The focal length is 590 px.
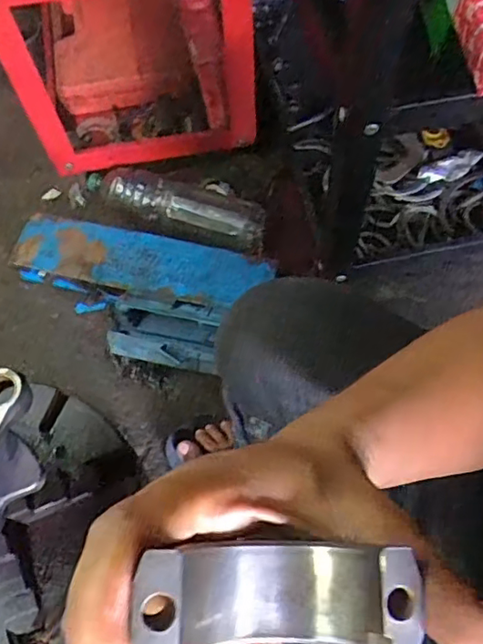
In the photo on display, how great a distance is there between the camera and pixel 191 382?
2.961 feet

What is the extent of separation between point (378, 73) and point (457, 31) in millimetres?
355

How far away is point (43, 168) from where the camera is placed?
1081mm

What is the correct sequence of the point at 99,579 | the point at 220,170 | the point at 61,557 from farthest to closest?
the point at 220,170
the point at 61,557
the point at 99,579

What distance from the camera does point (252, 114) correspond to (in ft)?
3.225

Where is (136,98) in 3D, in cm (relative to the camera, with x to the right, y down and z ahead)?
(-18.7, -39.6, 108.6)

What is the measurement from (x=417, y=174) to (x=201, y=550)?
963 mm

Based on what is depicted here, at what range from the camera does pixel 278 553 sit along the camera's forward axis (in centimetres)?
18.1

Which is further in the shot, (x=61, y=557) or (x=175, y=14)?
(x=175, y=14)

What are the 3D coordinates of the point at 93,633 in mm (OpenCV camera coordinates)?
(-36, 75, 138)

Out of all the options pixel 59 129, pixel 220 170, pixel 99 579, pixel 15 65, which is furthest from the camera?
pixel 220 170

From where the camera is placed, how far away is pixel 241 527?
18.3 centimetres

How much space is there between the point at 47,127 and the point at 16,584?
0.655m

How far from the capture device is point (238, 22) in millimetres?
867

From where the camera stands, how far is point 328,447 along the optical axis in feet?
0.778

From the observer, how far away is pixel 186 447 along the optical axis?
0.837 meters

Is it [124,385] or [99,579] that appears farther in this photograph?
[124,385]

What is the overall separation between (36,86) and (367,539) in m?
0.821

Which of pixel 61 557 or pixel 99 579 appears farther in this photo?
pixel 61 557

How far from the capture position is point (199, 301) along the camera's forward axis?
2.984 feet

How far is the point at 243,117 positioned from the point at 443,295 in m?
0.448

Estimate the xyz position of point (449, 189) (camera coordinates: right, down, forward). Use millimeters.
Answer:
(348, -221, 998)

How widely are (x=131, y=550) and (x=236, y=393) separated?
0.889ft
